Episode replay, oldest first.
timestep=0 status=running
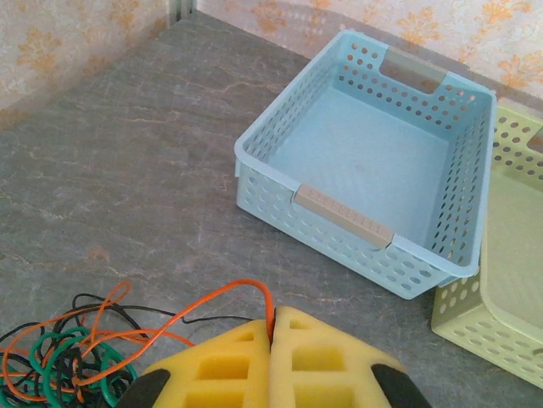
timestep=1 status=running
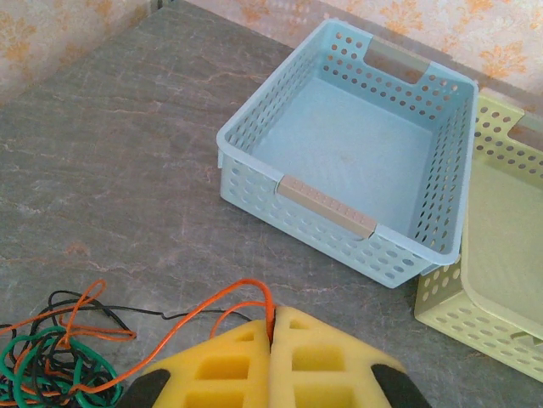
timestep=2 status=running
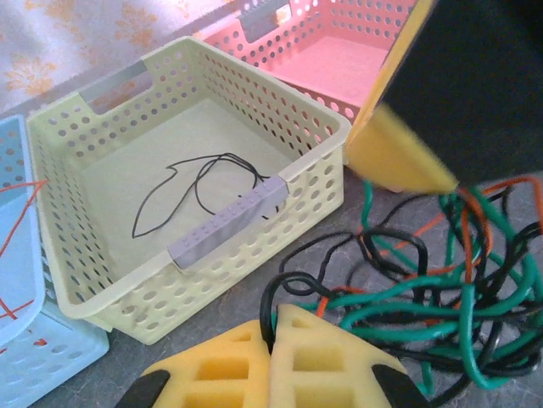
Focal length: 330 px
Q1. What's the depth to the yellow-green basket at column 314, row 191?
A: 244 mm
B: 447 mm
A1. A: 244 mm

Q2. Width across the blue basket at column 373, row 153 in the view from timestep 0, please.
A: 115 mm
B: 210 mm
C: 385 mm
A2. B: 210 mm

